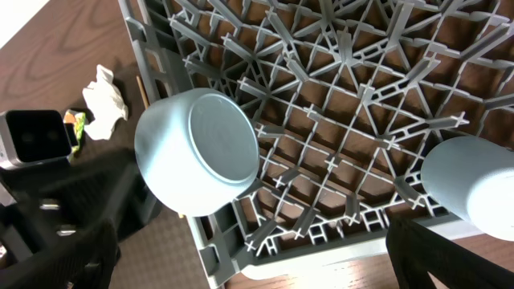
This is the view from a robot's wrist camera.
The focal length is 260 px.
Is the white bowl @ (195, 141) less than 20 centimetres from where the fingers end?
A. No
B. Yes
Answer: B.
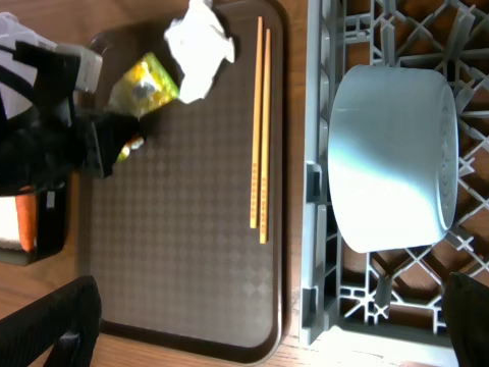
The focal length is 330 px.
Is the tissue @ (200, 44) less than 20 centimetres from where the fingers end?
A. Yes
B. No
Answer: B.
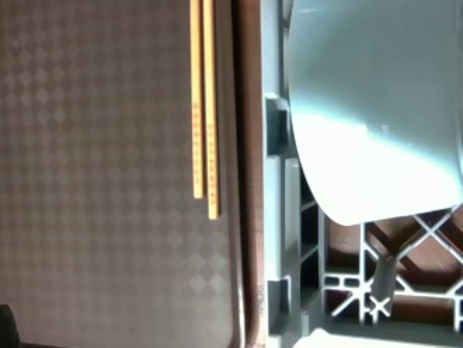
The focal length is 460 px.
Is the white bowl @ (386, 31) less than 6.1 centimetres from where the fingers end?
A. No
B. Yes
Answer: A.
